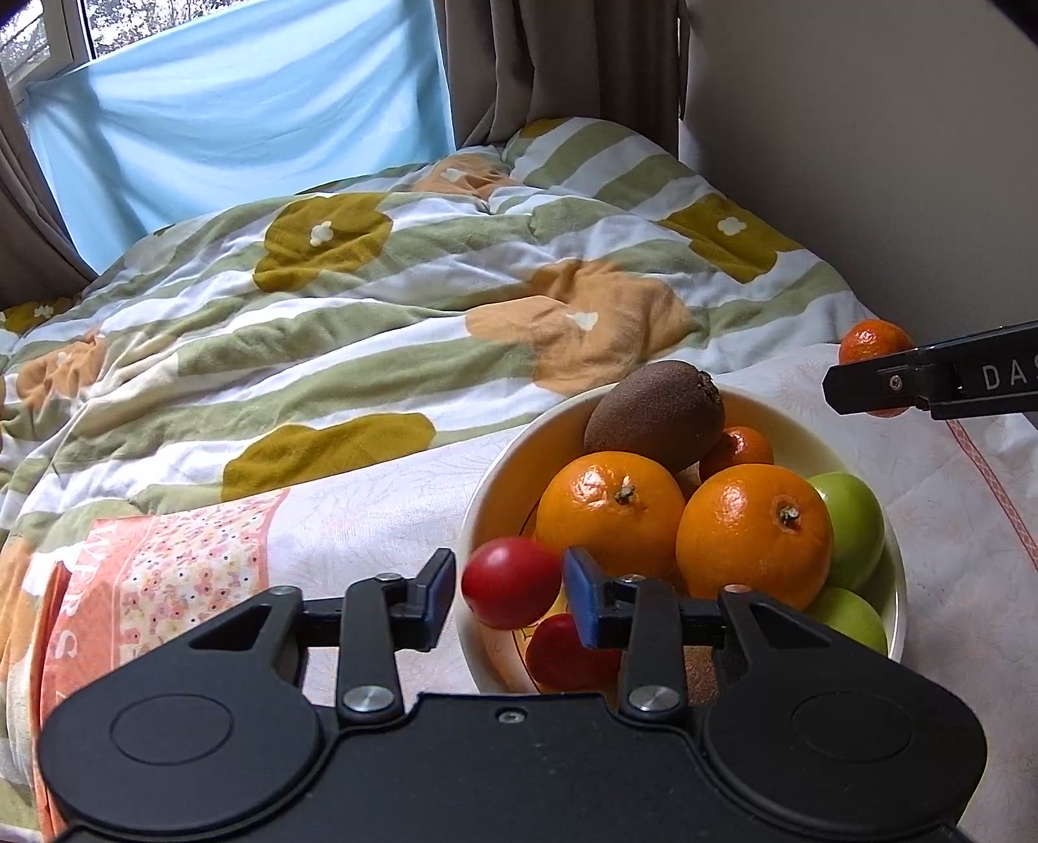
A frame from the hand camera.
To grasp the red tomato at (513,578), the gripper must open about 3.1 cm.
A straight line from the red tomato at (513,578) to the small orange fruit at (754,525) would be 7.9 cm long.
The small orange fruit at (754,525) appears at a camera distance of 13.8 cm.
